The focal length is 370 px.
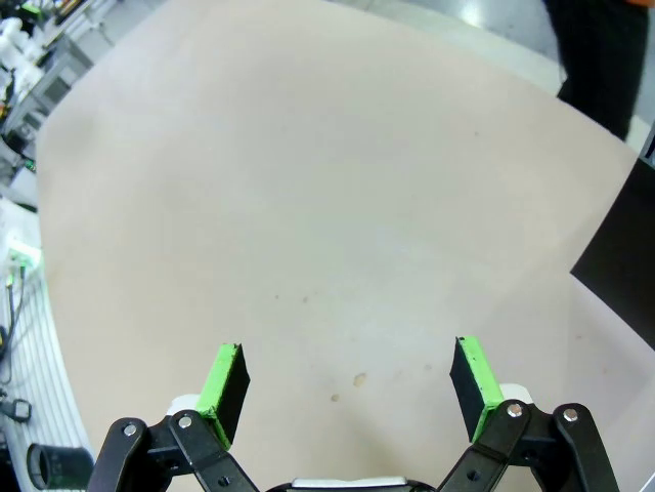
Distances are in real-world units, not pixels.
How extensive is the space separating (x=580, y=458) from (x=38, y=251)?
97.4 centimetres

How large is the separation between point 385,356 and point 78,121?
75.8 cm

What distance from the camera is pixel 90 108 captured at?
2.061 feet

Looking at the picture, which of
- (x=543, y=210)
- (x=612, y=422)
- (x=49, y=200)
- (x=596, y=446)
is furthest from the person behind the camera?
(x=49, y=200)

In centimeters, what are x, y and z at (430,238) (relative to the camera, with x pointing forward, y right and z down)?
(29.1, 8.2, -1.3)

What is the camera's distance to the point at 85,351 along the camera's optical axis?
36.9cm

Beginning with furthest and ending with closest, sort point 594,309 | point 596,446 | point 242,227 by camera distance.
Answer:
point 242,227 → point 594,309 → point 596,446

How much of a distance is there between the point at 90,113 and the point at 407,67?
62.7 centimetres

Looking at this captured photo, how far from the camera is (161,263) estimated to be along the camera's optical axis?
375mm

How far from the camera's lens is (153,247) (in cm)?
38.9

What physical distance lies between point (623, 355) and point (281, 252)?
296 mm

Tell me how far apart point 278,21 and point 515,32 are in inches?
65.95

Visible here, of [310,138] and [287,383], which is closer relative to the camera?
[287,383]

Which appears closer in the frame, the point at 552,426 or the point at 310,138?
the point at 552,426

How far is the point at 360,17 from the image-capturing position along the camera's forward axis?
438 mm

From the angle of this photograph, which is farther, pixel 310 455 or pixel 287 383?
pixel 287 383

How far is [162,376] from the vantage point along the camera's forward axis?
32.0 cm

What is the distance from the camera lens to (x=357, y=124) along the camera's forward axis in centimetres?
36.1

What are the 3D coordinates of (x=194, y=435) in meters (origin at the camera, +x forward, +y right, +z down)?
(0.085, -0.034, 0.047)

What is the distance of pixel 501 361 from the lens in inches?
9.32

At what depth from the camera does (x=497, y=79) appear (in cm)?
32.9

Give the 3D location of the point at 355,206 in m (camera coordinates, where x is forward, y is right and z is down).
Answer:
(0.324, 0.025, -0.042)

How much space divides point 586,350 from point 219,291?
0.313m
